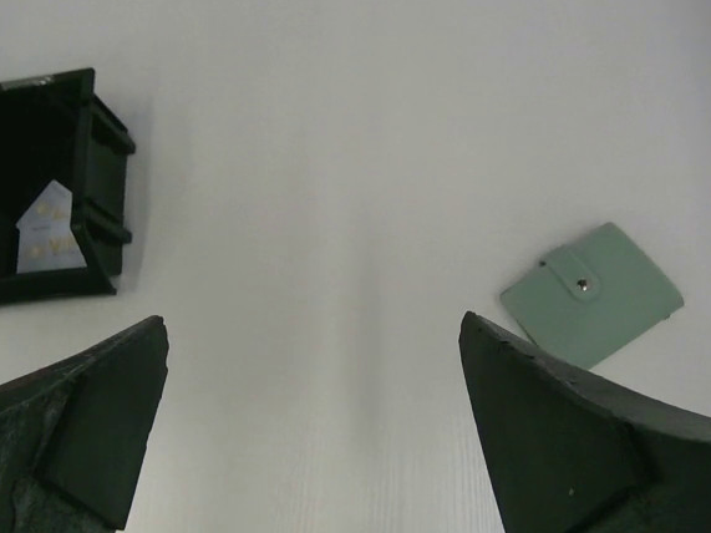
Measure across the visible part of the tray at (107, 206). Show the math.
Real size: about 18.2 cm
Edges: (32, 77), (32, 300)
Apparent size = 300 - 77 = 223 px
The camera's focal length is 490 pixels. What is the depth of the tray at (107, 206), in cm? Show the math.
Distance from the camera = focal length * real size / apparent size = 490 * 18.2 / 223 = 40.0 cm
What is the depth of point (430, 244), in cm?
39.4
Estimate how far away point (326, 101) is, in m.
0.45
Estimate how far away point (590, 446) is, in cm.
7.9
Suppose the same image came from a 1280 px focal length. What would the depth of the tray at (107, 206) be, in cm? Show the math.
Distance from the camera = focal length * real size / apparent size = 1280 * 18.2 / 223 = 104.5 cm
